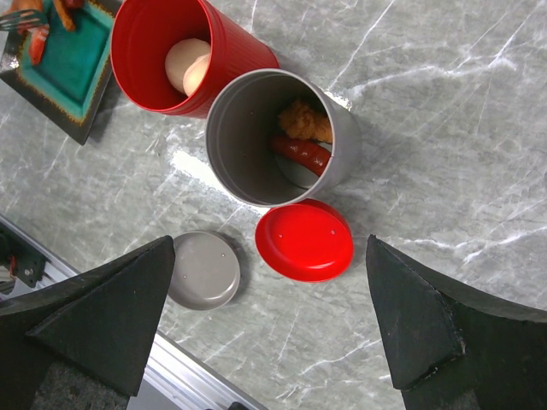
Looking at the surface at (x=264, y=22) and the surface at (x=508, y=81), the one further back is the surface at (x=264, y=22).
The Euclidean distance from the surface at (x=264, y=22) to the surface at (x=453, y=88) measures 22.6 cm.
In the real scene, the surface at (x=285, y=115) and the surface at (x=444, y=58) are separated by 17.1 cm, point to point.
The distance between the lens and the surface at (x=444, y=58) is 33.8 cm.
Seen from the camera, the surface at (x=453, y=88) lies at a depth of 33.9 cm.
In camera coordinates, the surface at (x=465, y=150) has a depth of 34.3 cm.
Measured from the camera, the surface at (x=291, y=187) is 38.9 cm away.
